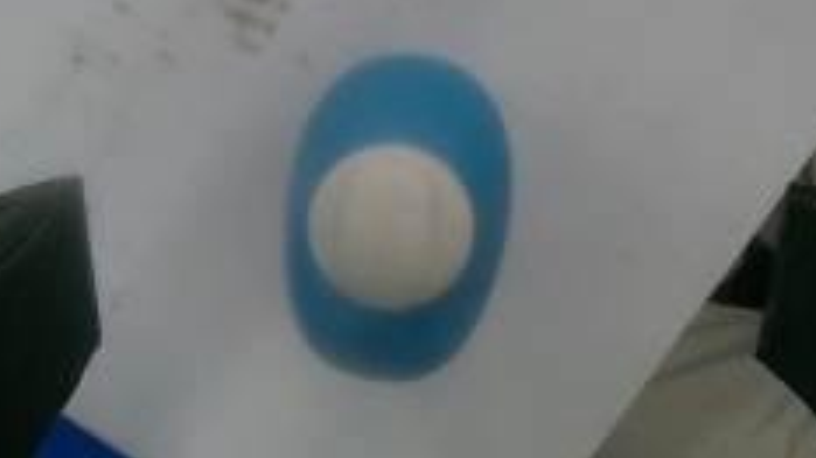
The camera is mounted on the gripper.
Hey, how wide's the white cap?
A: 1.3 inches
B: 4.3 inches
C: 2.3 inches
A: 1.3 inches
